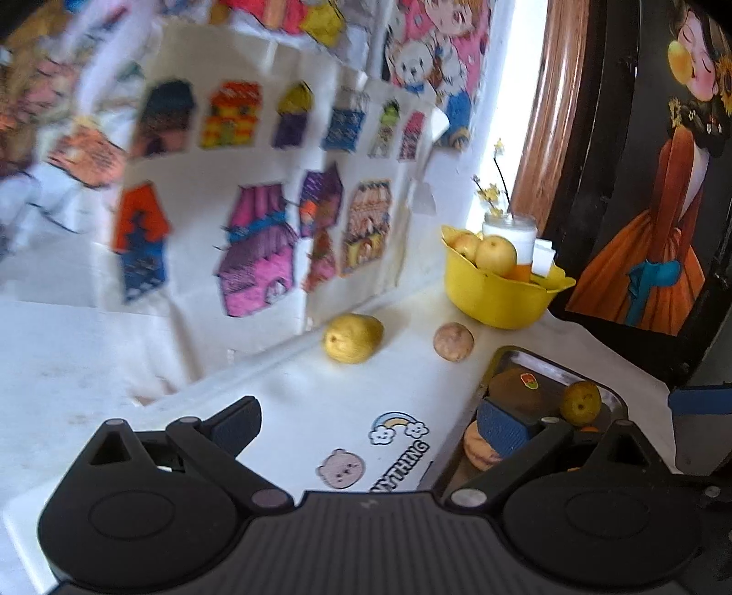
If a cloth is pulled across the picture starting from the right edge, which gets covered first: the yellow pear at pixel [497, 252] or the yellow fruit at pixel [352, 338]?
The yellow pear.
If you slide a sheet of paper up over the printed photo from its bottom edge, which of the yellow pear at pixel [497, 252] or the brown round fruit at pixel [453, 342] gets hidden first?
The brown round fruit.
